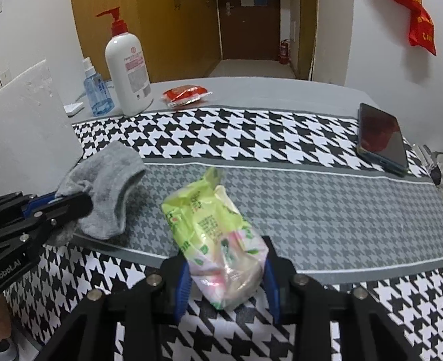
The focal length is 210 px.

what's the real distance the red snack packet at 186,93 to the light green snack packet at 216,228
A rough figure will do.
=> About 26cm.
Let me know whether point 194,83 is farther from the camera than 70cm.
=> No.
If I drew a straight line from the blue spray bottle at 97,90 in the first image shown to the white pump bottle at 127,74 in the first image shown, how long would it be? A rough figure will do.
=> About 12cm.
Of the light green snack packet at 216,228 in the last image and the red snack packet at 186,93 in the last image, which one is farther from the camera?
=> The red snack packet.
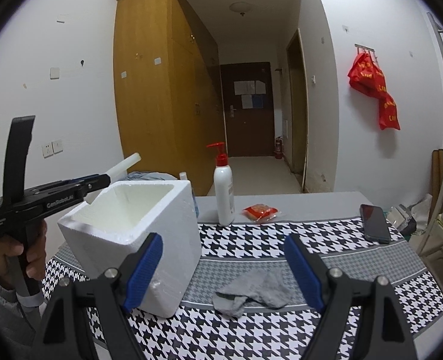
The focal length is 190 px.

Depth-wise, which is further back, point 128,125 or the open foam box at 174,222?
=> Point 128,125.
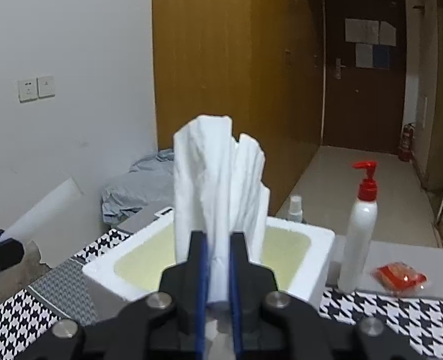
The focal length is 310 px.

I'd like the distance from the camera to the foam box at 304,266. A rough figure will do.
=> About 25cm.
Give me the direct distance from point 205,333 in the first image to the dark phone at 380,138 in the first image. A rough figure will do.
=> About 30cm.
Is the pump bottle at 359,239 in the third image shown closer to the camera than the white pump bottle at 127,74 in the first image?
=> No.
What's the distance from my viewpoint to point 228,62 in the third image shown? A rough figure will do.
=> About 144cm.
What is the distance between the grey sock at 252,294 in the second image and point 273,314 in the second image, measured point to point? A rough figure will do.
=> About 5cm.
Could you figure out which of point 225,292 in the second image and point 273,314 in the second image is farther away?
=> Point 225,292 in the second image.
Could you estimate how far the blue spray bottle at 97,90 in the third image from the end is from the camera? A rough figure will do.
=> About 33cm.
